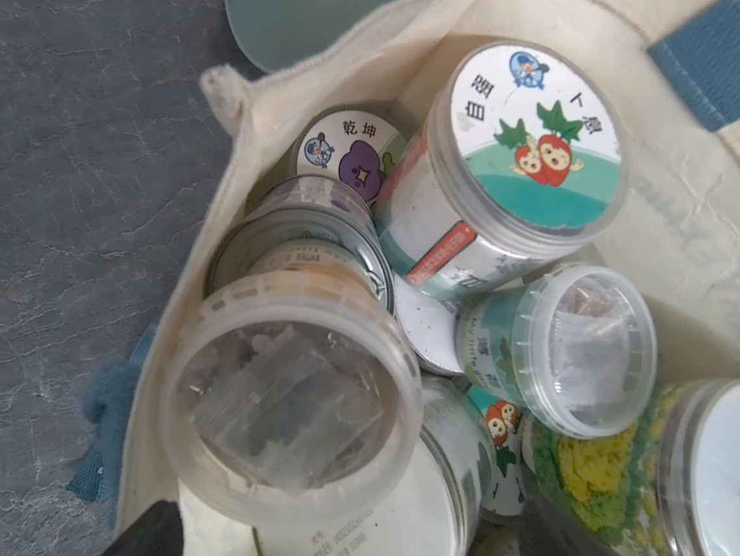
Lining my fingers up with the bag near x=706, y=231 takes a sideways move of 6.4 inches to the right.
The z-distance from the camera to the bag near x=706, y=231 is 7.7 inches.
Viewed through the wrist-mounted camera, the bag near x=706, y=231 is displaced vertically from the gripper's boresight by 0.6 inches up.
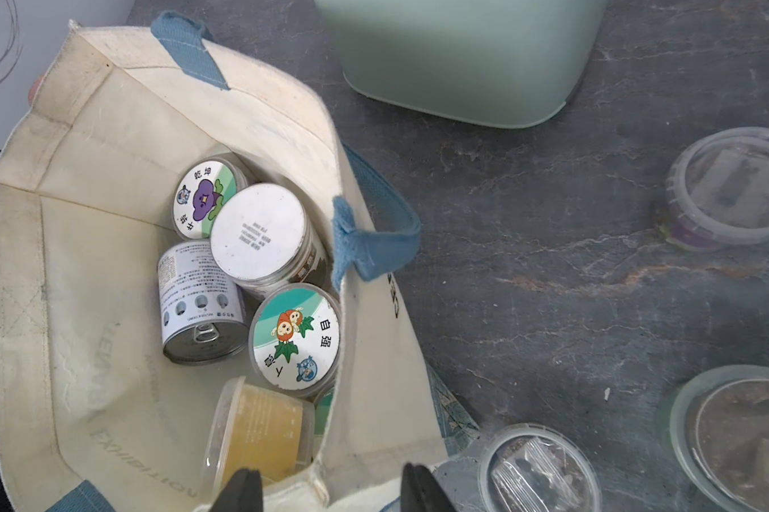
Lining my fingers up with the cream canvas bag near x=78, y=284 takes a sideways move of 7.6 inches to the left.
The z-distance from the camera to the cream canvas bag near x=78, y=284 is 11.4 inches.
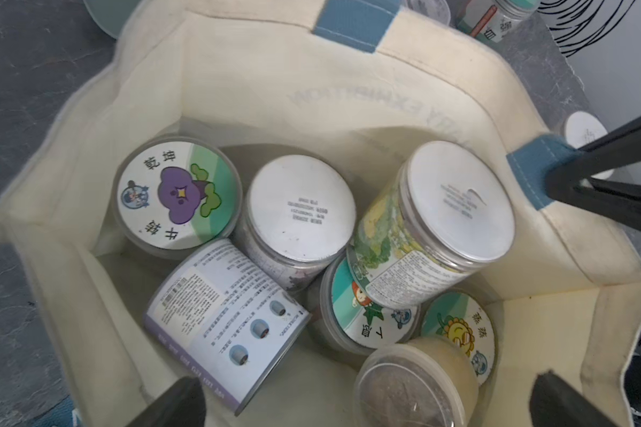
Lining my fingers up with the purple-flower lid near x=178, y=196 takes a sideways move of 4.6 inches to the left.
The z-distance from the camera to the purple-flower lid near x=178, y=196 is 8.8 inches.
